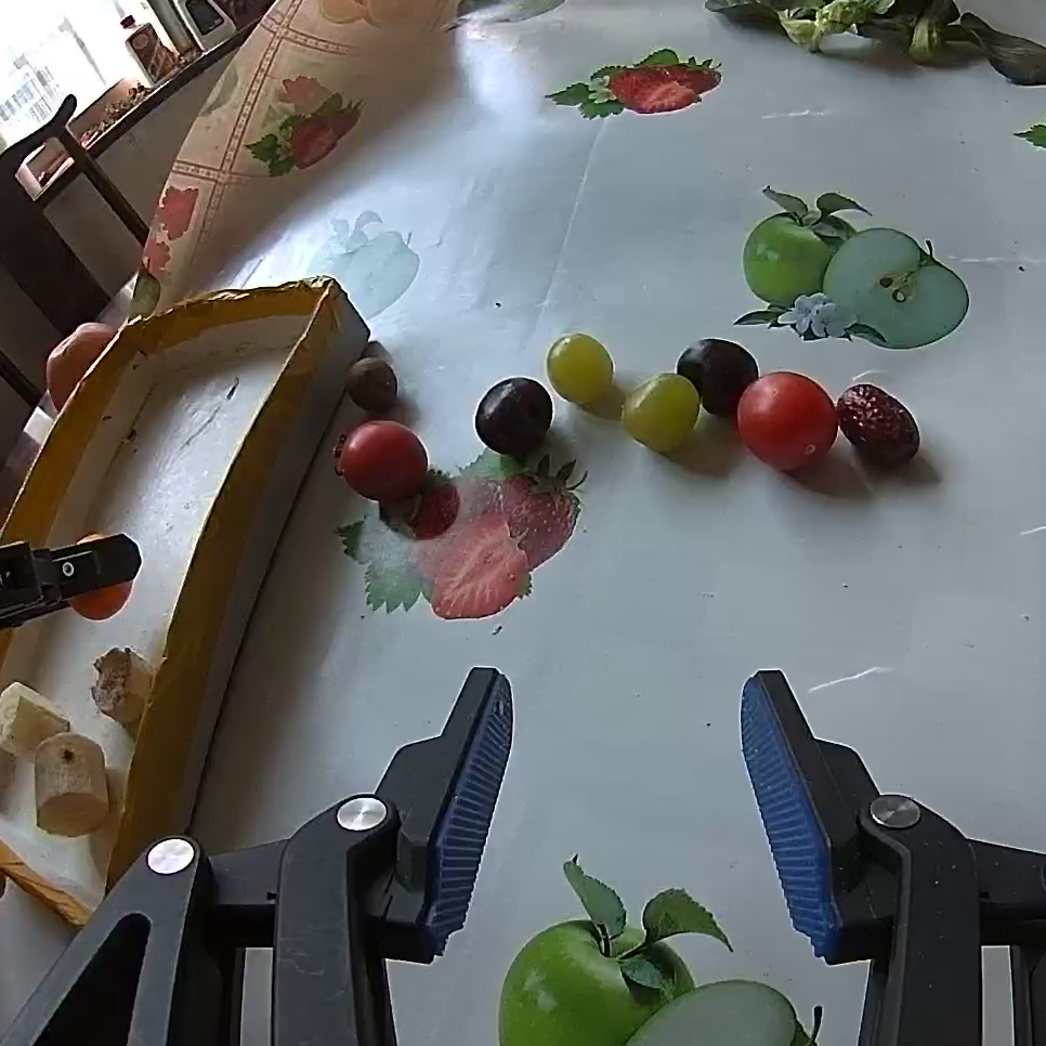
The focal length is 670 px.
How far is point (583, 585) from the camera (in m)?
0.204
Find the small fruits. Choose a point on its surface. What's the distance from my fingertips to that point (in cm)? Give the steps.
Where the fingertips would meet: pixel (627, 696), depth ≈ 12.9 cm
Small fruits: pixel (665, 412), depth ≈ 21.1 cm
Ahead = object depth - fingertip depth = 21.1 - 12.9 = 8.2 cm
Right of the fingertips ≈ 1.3 cm
Down from the fingertips ≈ -6.9 cm
Straight-line distance = √(ahead² + right² + down²) = √(8.2² + 1.3² + (-6.9)²) = 10.8 cm
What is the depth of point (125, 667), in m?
0.211
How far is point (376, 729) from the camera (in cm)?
19.3
